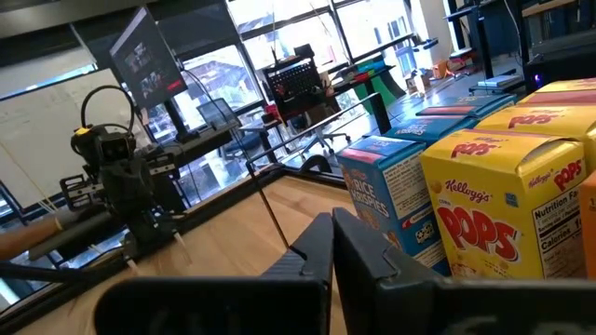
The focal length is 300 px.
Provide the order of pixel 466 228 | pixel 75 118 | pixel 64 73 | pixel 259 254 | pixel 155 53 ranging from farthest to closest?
pixel 64 73 > pixel 75 118 > pixel 155 53 > pixel 259 254 > pixel 466 228

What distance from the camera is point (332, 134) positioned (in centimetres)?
387.4

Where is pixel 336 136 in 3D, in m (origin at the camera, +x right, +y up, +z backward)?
(0.419, 0.413, -3.908)

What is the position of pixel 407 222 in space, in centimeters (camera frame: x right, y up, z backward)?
(7.7, -4.1, -22.5)

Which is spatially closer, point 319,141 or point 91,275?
point 91,275

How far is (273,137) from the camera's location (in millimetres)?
3471

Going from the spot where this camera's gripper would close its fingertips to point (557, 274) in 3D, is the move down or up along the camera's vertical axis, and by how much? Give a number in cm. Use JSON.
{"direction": "down", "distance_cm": 3.8}

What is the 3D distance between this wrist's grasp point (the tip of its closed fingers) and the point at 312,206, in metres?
0.491

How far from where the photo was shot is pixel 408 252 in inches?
9.10

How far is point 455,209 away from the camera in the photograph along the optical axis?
0.191 m

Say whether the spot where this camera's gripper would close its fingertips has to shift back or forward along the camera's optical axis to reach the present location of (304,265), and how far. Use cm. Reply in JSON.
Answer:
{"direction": "back", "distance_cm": 4.5}

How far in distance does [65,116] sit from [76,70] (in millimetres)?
603

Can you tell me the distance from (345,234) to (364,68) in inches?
137.00

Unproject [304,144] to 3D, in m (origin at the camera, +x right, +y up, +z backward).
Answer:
(0.010, 0.299, -3.830)

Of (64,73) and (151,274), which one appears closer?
(151,274)

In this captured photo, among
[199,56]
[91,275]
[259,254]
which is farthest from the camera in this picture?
[199,56]

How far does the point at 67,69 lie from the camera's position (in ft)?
9.585

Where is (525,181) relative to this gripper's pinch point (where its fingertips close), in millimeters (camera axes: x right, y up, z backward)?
(95, 12, -33)

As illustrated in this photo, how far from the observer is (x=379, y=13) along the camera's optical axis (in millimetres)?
4537

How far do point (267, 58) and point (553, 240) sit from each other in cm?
404.2

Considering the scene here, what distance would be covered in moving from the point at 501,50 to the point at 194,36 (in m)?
3.781

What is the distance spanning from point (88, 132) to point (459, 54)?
5.230m

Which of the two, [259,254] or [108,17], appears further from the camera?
[108,17]

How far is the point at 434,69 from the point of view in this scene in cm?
484.3

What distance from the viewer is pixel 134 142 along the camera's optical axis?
0.557 meters

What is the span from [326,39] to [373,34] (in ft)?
2.758

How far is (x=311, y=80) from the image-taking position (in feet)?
8.510
